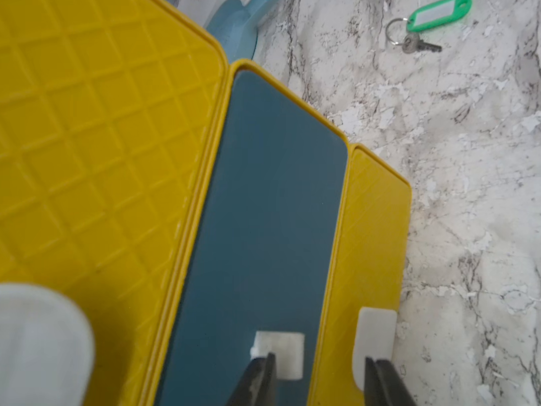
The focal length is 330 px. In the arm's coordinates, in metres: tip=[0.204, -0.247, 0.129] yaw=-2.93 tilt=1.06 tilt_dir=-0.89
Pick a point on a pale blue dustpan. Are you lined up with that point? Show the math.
Pale blue dustpan: at (233, 24)
Going straight down, the gripper lands at: (458, 357)
Offset right in the image ≈ -0.212 m
Offset up in the image ≈ 0.357 m
Image right, in the arm's axes = (cos(yaw), sin(yaw)) = (cos(-2.93), sin(-2.93)) = (-0.978, -0.210)
Image up, in the arm's axes = (-sin(yaw), cos(yaw)) = (0.210, -0.978)
Move = offset right · image right + offset up · image up = -0.212 · (-0.978, -0.210) + 0.357 · (0.210, -0.978) = (0.282, -0.305) m
Target = tip + move = (0.204, -0.247) + (0.282, -0.305) = (0.486, -0.552) m
Length of the move = √(0.282² + (-0.305)²) = 0.415 m
Lined up (within 0.02 m)? 0.415 ≥ 0.02, so no
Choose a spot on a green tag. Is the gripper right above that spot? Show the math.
Green tag: at (448, 9)
Going straight down, the gripper lands at: (458, 357)
Offset right in the image ≈ 0.033 m, ignoring height (the point only appears left of the landing spot because of the viewpoint)
Offset up in the image ≈ 0.213 m
Image right, in the arm's axes = (cos(yaw), sin(yaw)) = (cos(-2.93), sin(-2.93)) = (-0.978, -0.210)
Image up, in the arm's axes = (-sin(yaw), cos(yaw)) = (0.210, -0.978)
Move = offset right · image right + offset up · image up = 0.033 · (-0.978, -0.210) + 0.213 · (0.210, -0.978) = (0.012, -0.215) m
Target = tip + move = (0.204, -0.247) + (0.012, -0.215) = (0.216, -0.462) m
Length of the move = √(0.012² + (-0.215)²) = 0.215 m
Lined up (within 0.02 m)? 0.215 ≥ 0.02, so no
